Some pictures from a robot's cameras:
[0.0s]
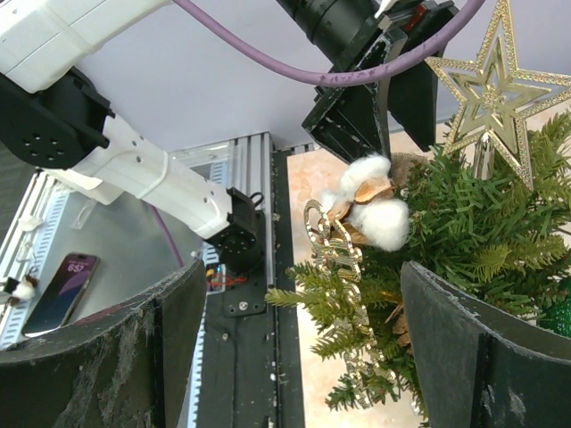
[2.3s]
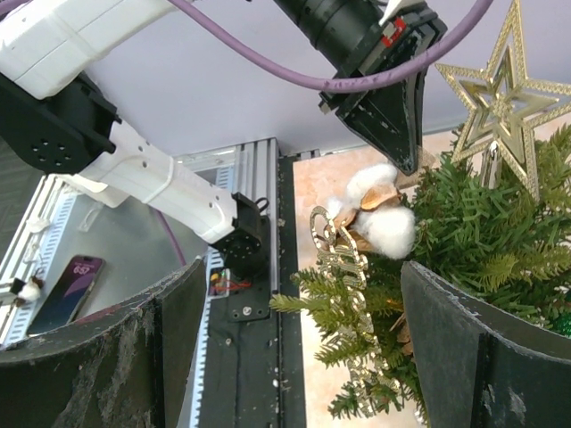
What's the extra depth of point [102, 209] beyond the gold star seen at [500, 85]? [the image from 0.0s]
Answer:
approx. 65.9 cm
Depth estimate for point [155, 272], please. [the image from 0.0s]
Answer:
approx. 70.8 cm
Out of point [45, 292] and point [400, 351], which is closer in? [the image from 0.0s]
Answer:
point [400, 351]
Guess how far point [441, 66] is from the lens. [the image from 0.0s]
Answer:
approx. 20.1 cm
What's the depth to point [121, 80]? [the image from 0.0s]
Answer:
approx. 74.3 cm
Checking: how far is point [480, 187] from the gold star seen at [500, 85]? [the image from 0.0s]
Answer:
approx. 5.8 cm
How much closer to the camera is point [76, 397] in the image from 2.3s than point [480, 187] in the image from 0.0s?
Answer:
14.2 cm
